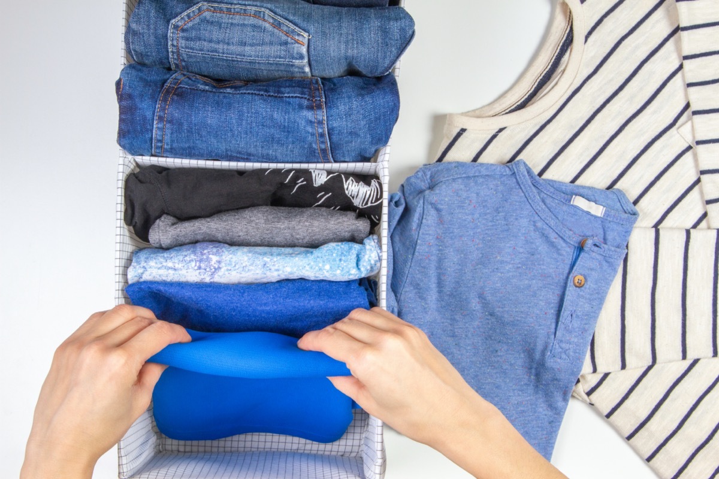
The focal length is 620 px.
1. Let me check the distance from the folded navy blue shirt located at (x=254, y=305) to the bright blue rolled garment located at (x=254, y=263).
roughly 1.6 inches
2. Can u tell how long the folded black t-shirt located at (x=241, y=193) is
Maybe 9.2 inches.
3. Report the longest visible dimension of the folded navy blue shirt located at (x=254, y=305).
close to 8.7 inches
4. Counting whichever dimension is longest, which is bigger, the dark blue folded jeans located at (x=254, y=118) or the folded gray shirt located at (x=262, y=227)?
Going with the dark blue folded jeans.
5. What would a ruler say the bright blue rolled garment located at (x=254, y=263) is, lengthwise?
8.9 inches or so.
